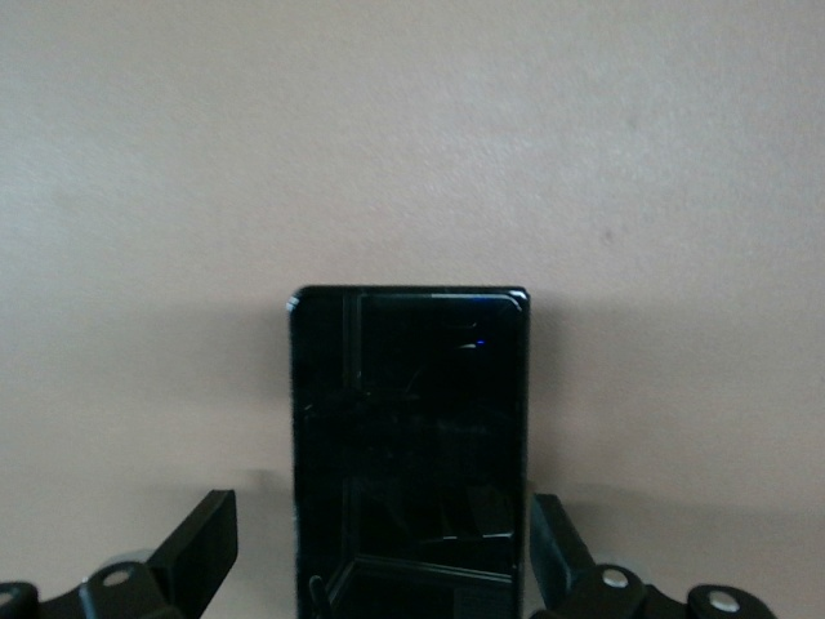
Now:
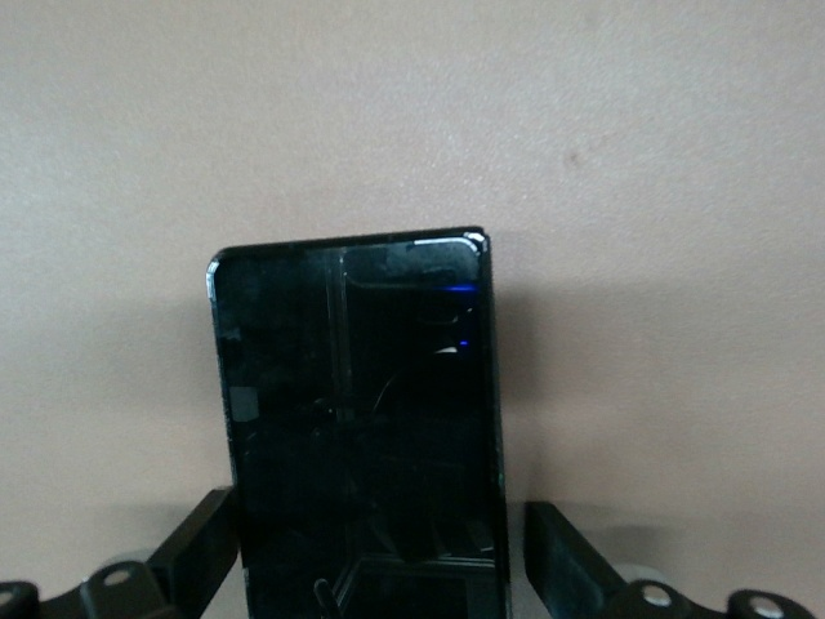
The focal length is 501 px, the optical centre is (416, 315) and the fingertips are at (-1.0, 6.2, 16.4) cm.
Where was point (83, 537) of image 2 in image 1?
[112, 512]
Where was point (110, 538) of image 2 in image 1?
[135, 515]
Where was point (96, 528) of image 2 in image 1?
[124, 504]
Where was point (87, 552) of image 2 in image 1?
[114, 527]
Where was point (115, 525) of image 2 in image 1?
[143, 503]
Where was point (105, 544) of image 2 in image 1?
[130, 521]
